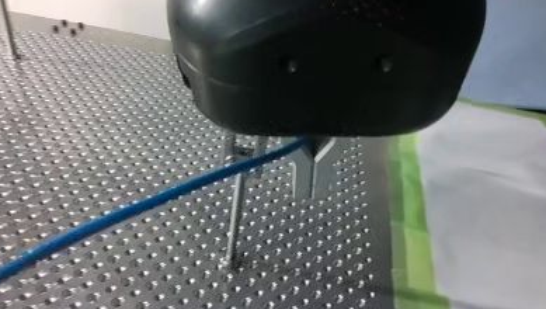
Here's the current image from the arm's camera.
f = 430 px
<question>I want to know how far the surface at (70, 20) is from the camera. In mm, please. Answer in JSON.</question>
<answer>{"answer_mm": 774}</answer>
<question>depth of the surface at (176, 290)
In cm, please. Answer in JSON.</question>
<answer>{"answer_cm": 36.0}</answer>
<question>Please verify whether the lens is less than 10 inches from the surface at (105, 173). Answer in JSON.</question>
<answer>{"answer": false}</answer>
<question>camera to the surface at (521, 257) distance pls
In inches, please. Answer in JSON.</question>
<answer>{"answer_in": 17.8}</answer>
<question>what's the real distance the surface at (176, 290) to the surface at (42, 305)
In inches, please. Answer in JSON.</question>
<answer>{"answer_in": 4.0}</answer>
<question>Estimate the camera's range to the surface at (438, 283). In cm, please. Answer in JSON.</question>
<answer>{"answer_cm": 40.3}</answer>
